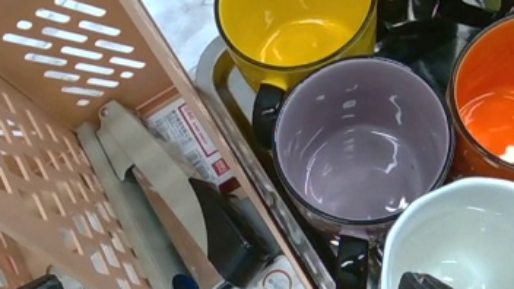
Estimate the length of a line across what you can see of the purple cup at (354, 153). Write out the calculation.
Physical size: about 9.1 cm
Endpoints: (309, 221), (411, 71)
Size in pixels = sqrt((411 - 309)^2 + (221 - 71)^2) = 181 px
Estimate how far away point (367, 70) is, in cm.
29.5
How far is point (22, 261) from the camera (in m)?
0.386
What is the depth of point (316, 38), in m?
0.381
